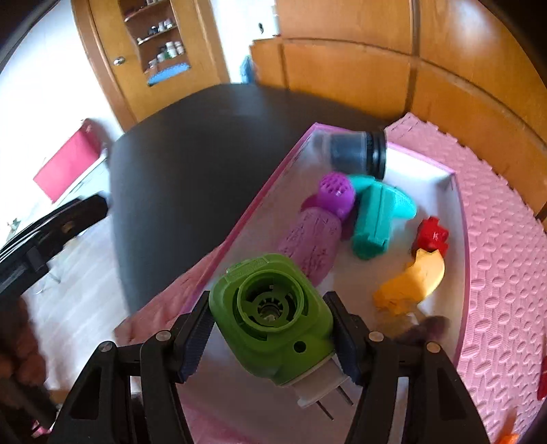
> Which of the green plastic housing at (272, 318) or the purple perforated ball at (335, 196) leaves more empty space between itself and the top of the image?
the green plastic housing
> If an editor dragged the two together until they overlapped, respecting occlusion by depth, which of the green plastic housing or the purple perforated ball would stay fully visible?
the green plastic housing
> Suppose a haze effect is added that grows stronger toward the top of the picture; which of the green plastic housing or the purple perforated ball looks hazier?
the purple perforated ball
